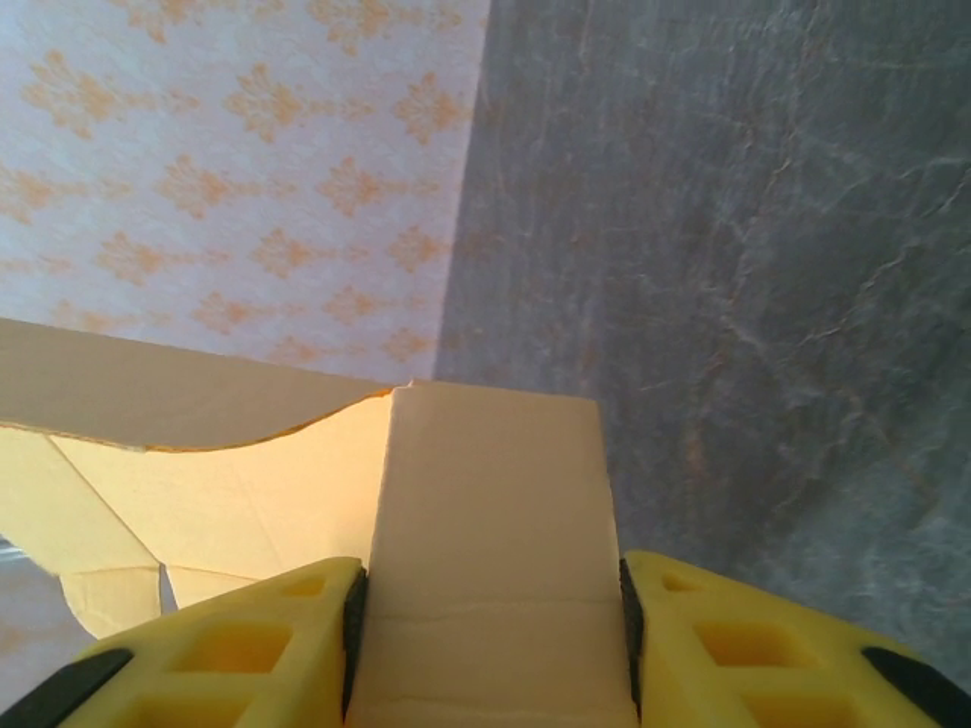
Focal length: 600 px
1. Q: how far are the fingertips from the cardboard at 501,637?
1.4 cm
